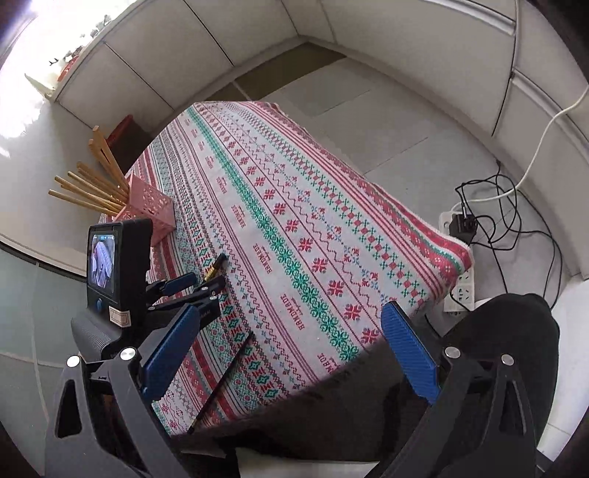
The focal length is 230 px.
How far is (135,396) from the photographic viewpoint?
42 mm

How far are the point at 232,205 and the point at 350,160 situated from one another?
0.389m

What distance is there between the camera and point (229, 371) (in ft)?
0.722

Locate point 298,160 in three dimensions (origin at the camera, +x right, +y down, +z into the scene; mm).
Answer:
(10, -107, 279)

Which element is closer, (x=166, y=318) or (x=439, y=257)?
(x=166, y=318)

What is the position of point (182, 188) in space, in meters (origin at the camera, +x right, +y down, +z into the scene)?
(-0.191, -0.096, 0.360)

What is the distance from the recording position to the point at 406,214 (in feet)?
0.754

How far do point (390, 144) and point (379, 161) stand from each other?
0.234ft

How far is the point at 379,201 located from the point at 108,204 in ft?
1.268

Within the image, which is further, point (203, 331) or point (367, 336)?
point (203, 331)

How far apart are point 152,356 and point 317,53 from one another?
4.097 ft

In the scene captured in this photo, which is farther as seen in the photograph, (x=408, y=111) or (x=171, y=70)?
(x=171, y=70)

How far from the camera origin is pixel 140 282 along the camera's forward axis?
0.141 m

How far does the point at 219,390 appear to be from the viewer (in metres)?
0.216

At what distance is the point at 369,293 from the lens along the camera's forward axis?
19.7 centimetres

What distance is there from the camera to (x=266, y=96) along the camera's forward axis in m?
0.811

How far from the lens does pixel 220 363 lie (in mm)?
228

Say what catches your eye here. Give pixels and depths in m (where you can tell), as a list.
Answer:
- dark-clothed leg [508,331]
- pink holder [151,210]: 0.291 m
- black chopstick [221,382]: 0.219 m
- power strip [460,291]: 0.340 m
